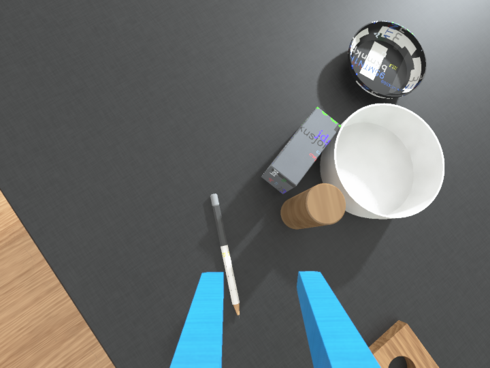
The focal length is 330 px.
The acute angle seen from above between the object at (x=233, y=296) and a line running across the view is 77 deg.
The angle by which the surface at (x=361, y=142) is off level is 0 deg.
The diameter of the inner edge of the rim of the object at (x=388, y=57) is 4 in.
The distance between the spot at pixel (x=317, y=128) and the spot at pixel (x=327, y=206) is 3 in.
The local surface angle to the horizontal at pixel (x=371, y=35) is 46 deg.
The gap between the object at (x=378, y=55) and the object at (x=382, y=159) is 1 in.
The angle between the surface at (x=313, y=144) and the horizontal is 0 deg.
